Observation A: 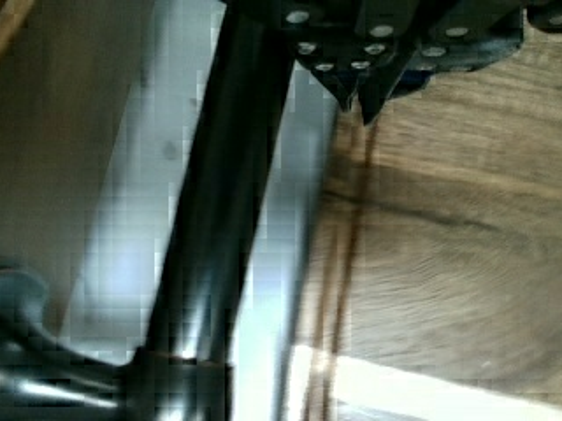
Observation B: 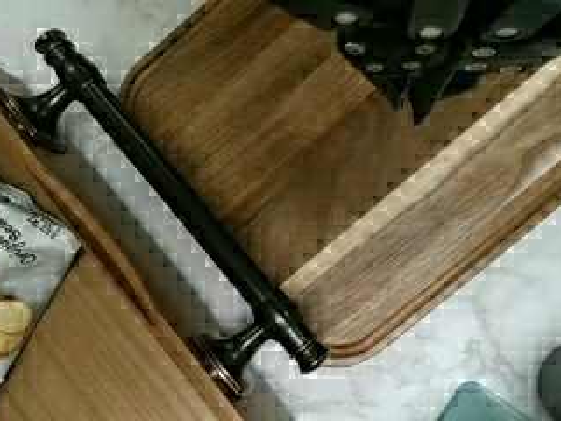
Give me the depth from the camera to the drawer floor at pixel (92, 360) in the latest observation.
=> 45 centimetres
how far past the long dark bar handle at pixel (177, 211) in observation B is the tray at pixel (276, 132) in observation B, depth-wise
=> 7 centimetres
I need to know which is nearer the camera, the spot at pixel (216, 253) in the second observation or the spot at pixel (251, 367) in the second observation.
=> The spot at pixel (216, 253) in the second observation
